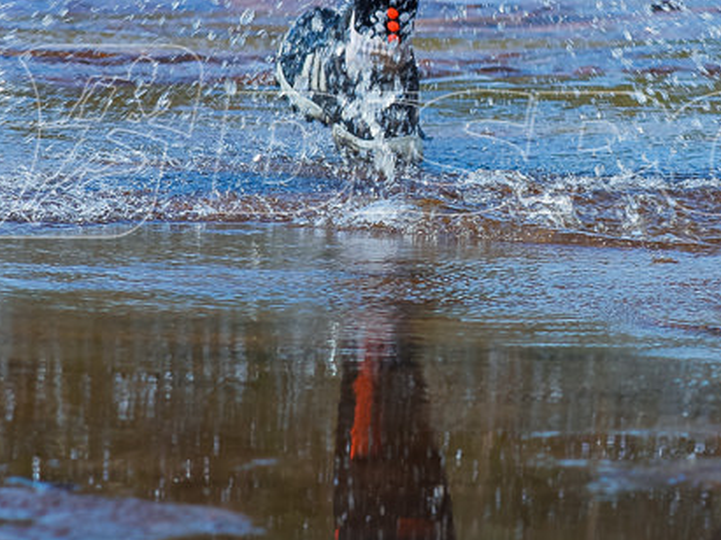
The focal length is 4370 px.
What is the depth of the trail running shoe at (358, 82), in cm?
518.0
